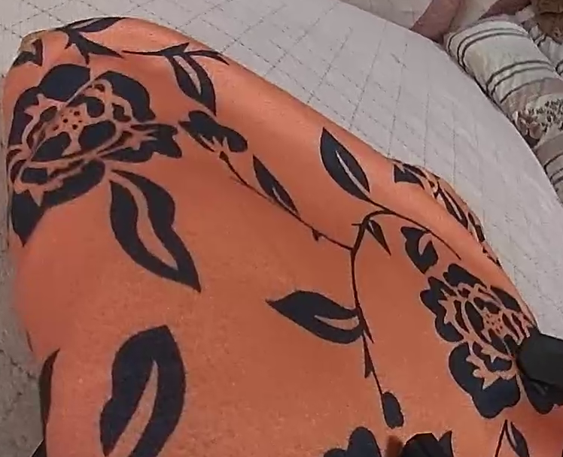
Q: For this photo, is the surface at (x=501, y=140) or the surface at (x=83, y=230) closer to the camera?
A: surface at (x=83, y=230)
Q: The surface at (x=334, y=163) vs the surface at (x=498, y=10): is the first one nearer the camera?
A: Yes.
Q: From the camera's point of view, is the surface at (x=554, y=231) or the surface at (x=193, y=16) farther away?
A: surface at (x=554, y=231)
Q: Checking: how far is the surface at (x=501, y=140) from the surface at (x=397, y=254)? Answer in cm. Just the number.
A: 44.2
Q: What's the distance between the surface at (x=554, y=231) and the surface at (x=498, y=10)? Answer in cm. Just the number.
A: 46.1
Q: What is the true 3D distance from the surface at (x=334, y=163) to the surface at (x=83, y=230)? Answer in cm. Just the number.
A: 10.1
Q: How much distance separates the camera from the surface at (x=397, y=254)? Answer in cm. Just the number.
A: 15.5
